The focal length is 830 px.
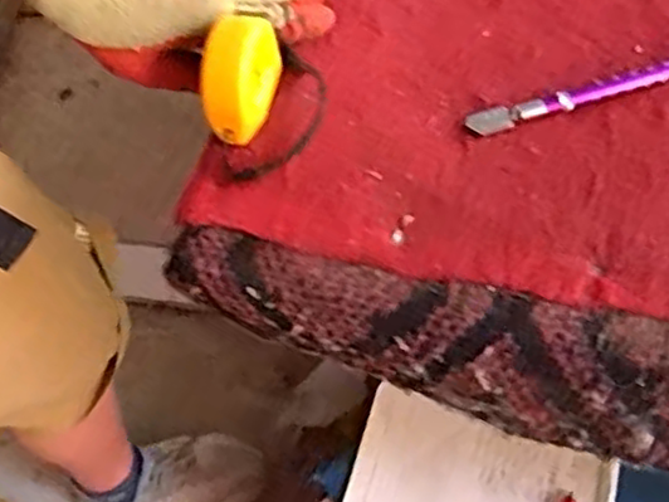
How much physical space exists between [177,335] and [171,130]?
1.606 ft

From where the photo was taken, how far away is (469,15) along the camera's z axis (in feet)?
1.769

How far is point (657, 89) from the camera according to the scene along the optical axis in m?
0.497

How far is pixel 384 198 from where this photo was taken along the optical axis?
0.476 meters

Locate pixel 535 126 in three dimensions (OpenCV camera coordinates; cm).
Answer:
(11.7, -7.3, 49.1)

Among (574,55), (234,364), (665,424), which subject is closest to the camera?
(665,424)

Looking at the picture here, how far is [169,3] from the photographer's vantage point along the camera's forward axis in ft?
1.565

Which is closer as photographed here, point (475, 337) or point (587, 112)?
point (475, 337)

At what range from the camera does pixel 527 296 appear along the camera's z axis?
0.442 meters

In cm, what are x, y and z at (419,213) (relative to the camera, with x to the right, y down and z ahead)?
(4.7, -2.2, 47.0)

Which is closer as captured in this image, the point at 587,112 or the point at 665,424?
the point at 665,424

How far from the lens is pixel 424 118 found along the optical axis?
0.501m

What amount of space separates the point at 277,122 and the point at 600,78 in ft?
0.644

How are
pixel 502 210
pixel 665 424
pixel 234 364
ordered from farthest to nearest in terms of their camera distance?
pixel 234 364
pixel 502 210
pixel 665 424

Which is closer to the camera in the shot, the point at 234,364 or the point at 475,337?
the point at 475,337

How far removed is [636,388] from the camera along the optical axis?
1.387 feet

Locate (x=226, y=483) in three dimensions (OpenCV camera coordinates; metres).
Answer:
(-0.158, 0.339, 1.219)

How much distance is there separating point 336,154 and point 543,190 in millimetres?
120

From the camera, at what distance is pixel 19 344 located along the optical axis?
71.2cm

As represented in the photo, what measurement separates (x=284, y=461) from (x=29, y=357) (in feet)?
2.104

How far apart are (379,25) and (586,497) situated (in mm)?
574

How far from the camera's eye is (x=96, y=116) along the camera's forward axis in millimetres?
1716

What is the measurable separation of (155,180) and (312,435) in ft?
2.274
